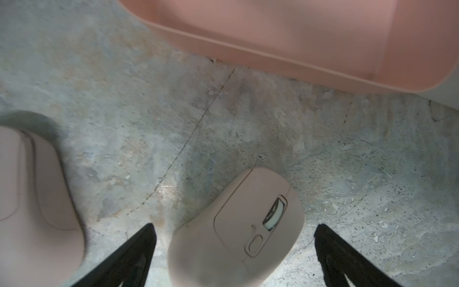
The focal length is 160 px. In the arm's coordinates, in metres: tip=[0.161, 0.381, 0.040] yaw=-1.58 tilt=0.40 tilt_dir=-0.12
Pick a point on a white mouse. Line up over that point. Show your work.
White mouse: pixel (230, 247)
Spot straight below the gripper: (232, 230)
Error right in the image ≈ -0.001 m
Error up in the image ≈ -0.009 m
Image right, in the arm's axes = (cos(yaw), sin(yaw)) = (cos(-1.58), sin(-1.58)) = (-0.009, -1.000)
Image up, in the arm's axes = (-sin(yaw), cos(yaw)) = (1.000, -0.009)
Move = error right × image right + error up × image up = -0.001 × (-0.009, -1.000) + (-0.009) × (1.000, -0.009) = (-0.009, 0.001) m
New position = tip + move = (0.161, 0.381) + (-0.009, 0.001) = (0.152, 0.382) m
Distance to move = √((-0.009)² + 0.001²) = 0.009 m
Lined up to begin with (within 0.02 m)? 0.009 < 0.02, so yes
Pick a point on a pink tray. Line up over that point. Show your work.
Pink tray: pixel (359, 46)
Spot straight below the gripper: (232, 230)
Error right in the image ≈ 0.099 m
Error up in the image ≈ 0.119 m
Image right, in the arm's axes = (cos(yaw), sin(yaw)) = (cos(-1.58), sin(-1.58)) = (-0.009, -1.000)
Image up, in the arm's axes = (-sin(yaw), cos(yaw)) = (1.000, -0.009)
Move = error right × image right + error up × image up = 0.099 × (-0.009, -1.000) + 0.119 × (1.000, -0.009) = (0.118, -0.100) m
New position = tip + move = (0.161, 0.381) + (0.118, -0.100) = (0.279, 0.281) m
Distance to move = √(0.118² + (-0.100)²) = 0.155 m
Lined up to begin with (within 0.02 m)? 0.155 ≥ 0.02, so no
